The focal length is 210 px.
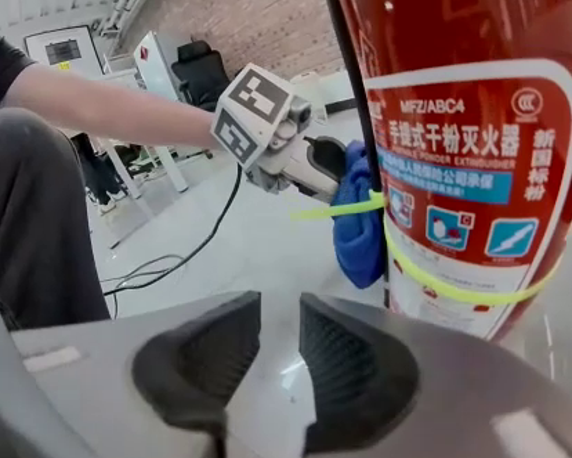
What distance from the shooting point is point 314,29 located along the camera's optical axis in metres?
1.303

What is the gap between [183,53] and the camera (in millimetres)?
1436

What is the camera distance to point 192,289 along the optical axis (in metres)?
0.470

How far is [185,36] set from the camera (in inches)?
67.44

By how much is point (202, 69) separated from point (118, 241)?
1.745 meters

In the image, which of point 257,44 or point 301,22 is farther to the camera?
point 257,44

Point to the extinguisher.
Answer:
(473,71)

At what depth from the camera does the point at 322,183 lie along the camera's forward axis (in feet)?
0.707

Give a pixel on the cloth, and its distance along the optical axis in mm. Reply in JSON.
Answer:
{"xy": [359, 224], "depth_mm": 191}

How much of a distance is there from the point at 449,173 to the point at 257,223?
0.565m

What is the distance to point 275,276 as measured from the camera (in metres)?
0.430

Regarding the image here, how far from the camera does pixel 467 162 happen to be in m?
0.060

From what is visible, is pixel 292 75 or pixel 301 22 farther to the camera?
pixel 292 75

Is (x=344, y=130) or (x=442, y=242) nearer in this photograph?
(x=442, y=242)

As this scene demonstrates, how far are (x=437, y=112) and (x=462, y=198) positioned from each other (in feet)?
0.118

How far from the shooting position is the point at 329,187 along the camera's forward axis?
0.216m

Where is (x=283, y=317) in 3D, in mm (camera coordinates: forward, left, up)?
(350, 3, -150)

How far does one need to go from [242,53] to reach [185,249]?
87.76 inches

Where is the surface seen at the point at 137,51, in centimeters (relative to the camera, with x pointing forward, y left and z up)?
(155.0, 174.9, 197.4)
